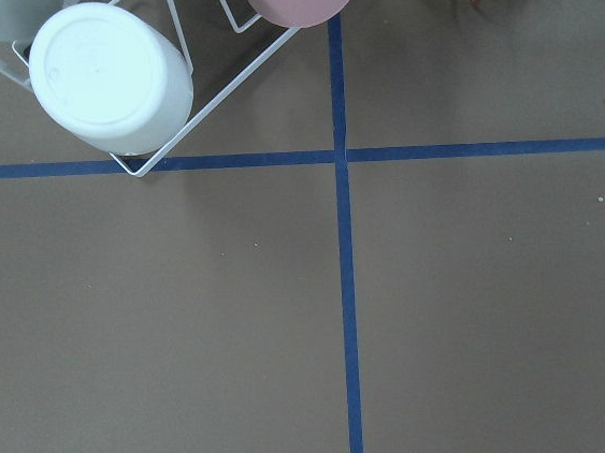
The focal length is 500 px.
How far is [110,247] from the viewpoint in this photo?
36.7 cm

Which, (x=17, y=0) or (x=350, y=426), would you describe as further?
(x=350, y=426)

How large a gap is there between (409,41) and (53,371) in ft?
1.192

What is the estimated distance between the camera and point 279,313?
0.372m

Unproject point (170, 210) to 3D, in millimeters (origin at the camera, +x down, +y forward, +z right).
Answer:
(-12, 369, -98)

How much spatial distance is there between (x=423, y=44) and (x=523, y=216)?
0.150 meters

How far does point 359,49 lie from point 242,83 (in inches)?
3.61

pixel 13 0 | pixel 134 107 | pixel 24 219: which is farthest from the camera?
pixel 24 219

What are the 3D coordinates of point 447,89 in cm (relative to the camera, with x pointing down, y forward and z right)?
(-10.4, 38.2, 10.9)

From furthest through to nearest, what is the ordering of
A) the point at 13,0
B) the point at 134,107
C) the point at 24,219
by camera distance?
the point at 24,219, the point at 13,0, the point at 134,107

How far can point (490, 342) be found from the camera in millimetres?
380

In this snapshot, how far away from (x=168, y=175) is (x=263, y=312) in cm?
12.5

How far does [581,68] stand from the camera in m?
0.388

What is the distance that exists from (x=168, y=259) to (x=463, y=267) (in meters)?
0.221

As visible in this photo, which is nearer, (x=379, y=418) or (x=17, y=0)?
(x=17, y=0)

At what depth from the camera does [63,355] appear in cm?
36.4

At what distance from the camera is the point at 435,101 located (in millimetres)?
381

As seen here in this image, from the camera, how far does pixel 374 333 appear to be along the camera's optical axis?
0.375 metres

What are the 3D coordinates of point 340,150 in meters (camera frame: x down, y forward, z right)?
(-0.057, 0.377, 0.028)

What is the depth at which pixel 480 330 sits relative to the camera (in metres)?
0.380

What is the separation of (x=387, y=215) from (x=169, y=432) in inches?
9.02

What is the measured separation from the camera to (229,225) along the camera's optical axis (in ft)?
1.219

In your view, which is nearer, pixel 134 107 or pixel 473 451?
pixel 134 107
